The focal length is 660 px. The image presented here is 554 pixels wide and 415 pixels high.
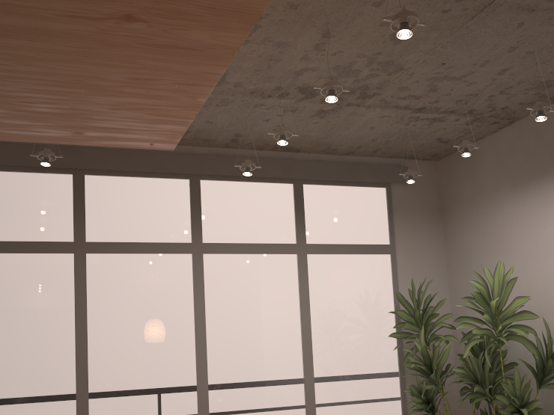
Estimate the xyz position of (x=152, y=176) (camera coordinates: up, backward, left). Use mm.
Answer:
(276, -5977, 1115)

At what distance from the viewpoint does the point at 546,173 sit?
5585mm

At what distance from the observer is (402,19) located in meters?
3.19

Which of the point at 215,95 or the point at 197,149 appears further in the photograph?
the point at 197,149

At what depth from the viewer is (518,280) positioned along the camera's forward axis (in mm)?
5822

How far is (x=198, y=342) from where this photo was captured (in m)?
5.78

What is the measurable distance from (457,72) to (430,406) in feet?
9.40

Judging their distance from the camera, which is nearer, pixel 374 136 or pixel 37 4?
pixel 37 4

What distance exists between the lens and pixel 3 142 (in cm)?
562

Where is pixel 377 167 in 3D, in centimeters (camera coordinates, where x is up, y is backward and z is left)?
(40, -676, -102)

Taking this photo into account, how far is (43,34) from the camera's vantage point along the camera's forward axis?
2.37m

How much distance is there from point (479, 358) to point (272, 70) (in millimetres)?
2705

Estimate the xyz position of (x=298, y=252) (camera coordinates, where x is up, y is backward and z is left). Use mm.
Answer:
(-431, -6298, -204)

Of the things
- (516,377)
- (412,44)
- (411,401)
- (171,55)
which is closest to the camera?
(171,55)

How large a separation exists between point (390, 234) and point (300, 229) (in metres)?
0.98

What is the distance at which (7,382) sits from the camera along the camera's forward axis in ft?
17.0

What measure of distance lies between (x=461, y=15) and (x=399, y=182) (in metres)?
2.92

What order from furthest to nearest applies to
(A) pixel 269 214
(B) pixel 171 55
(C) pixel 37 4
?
(A) pixel 269 214 → (B) pixel 171 55 → (C) pixel 37 4

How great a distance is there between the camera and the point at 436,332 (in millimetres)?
6640

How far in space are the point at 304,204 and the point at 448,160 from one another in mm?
1650

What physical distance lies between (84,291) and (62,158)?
1.15 m

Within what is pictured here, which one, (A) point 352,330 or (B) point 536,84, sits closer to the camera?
(B) point 536,84

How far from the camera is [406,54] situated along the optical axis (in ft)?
14.8
